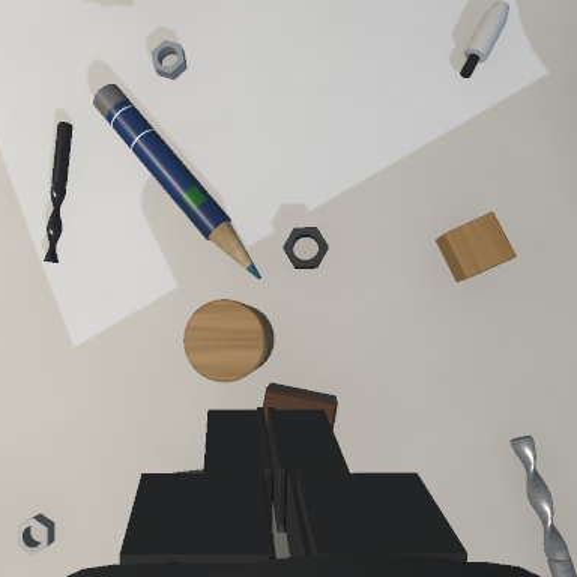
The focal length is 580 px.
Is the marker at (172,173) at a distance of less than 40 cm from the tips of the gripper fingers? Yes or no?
yes
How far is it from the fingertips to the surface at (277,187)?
It's 6.9 in.
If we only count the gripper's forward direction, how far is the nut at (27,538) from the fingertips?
Approx. 5.1 in.
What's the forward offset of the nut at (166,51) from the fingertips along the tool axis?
Roughly 7.5 in ahead of the tips.
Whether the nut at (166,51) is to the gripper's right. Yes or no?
no
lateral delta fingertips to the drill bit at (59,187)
Close to 3.8 in left.
